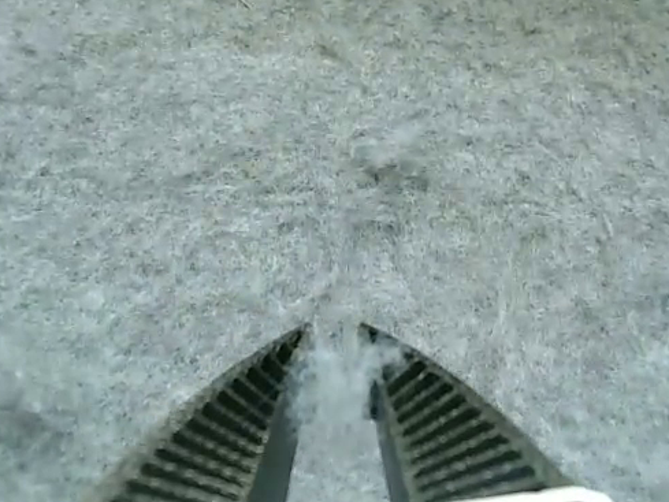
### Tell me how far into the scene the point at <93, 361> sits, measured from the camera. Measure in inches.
It's roughly 6.8 inches from the lens.

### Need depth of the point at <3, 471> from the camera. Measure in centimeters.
Depth: 15.7 centimeters.

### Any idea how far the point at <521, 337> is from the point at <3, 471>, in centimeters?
About 15.2 centimeters apart.

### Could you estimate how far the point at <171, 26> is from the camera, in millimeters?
Somewhere near 232 millimeters.

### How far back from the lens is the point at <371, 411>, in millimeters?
Estimated at 124 millimeters.

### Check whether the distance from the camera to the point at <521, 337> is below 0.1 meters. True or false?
False.

